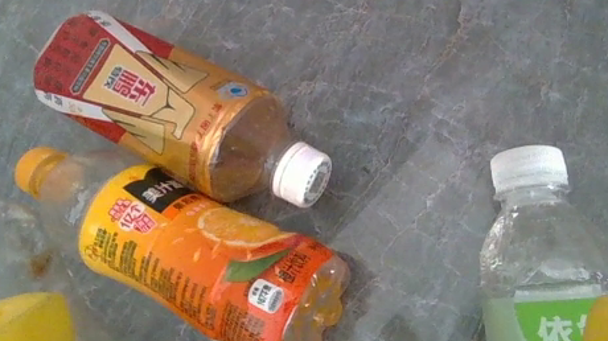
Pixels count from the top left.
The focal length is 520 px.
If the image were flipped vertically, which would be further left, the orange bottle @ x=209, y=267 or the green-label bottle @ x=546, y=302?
The orange bottle

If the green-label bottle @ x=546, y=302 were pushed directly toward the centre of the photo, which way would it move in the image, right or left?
Left

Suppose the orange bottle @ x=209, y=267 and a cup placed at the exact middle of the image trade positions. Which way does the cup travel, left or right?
Left

